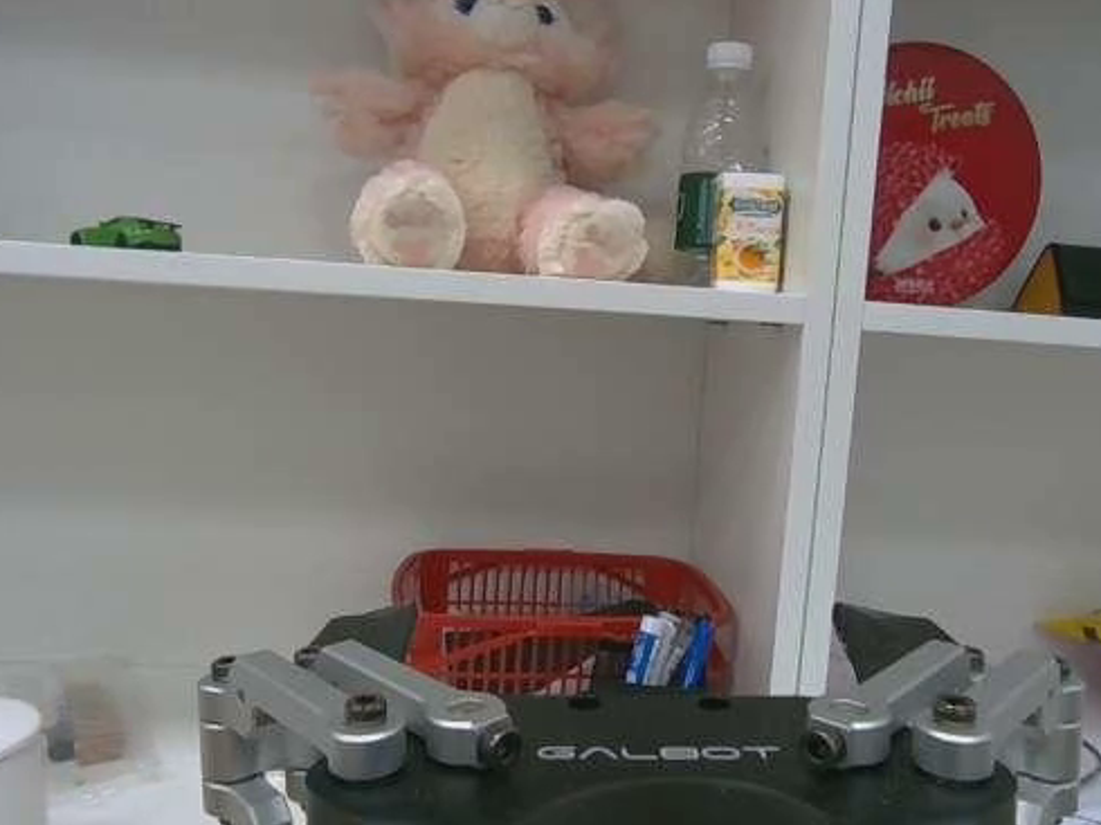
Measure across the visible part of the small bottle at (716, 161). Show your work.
True size ≈ 5.4 cm
Edge pixels: (684, 157), (760, 167)
Size in pixels = √((760 - 684)² + (167 - 157)²) = 77 px
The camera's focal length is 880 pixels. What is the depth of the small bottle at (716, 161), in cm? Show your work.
Distance = focal length · true size / size in pixels = 880 · 5.4 / 77 = 61.7 cm
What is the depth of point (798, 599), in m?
0.56
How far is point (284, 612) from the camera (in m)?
0.77
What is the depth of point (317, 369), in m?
0.74
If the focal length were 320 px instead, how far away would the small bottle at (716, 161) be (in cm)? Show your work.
Distance = focal length · true size / size in pixels = 320 · 5.4 / 77 = 22.4 cm
